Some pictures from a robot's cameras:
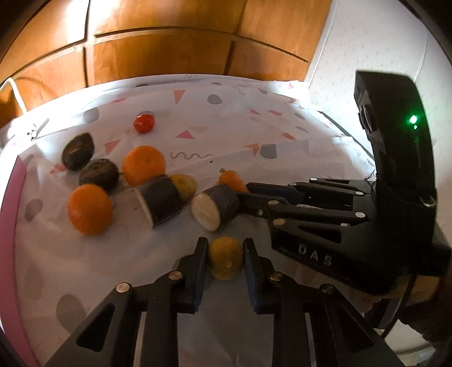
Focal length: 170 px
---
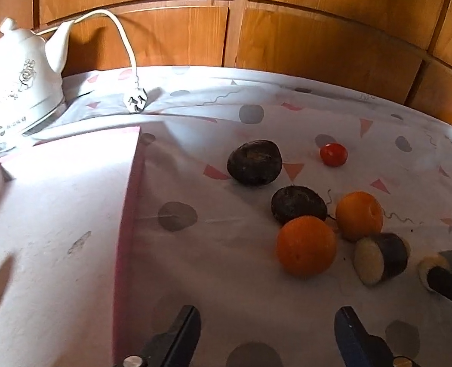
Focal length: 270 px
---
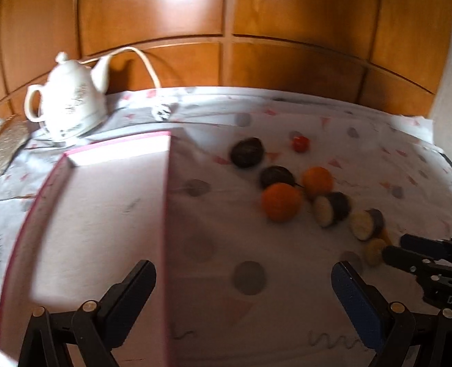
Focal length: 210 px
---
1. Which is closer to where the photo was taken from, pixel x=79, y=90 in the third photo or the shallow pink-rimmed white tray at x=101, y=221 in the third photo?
The shallow pink-rimmed white tray at x=101, y=221 in the third photo.
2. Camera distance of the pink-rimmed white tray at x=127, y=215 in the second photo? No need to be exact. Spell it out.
Sixteen centimetres.
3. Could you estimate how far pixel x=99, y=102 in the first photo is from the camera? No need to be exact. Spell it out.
Twenty-four centimetres.
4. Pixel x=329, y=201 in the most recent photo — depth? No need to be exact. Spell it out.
Nineteen centimetres.
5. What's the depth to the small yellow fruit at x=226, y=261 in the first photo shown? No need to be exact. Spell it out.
Ten centimetres.
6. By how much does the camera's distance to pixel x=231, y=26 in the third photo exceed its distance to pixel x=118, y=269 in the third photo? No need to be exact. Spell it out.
Twenty-two centimetres.
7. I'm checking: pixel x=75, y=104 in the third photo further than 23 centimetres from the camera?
Yes.
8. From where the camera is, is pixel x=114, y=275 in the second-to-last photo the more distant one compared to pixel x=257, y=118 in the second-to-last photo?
No.
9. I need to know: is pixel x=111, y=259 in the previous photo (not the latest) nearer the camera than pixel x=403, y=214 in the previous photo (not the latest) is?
Yes.
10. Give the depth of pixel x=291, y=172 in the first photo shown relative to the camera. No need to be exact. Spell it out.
Twenty-two centimetres.
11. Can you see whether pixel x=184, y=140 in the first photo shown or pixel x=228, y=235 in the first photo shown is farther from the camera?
Pixel x=184, y=140 in the first photo shown.
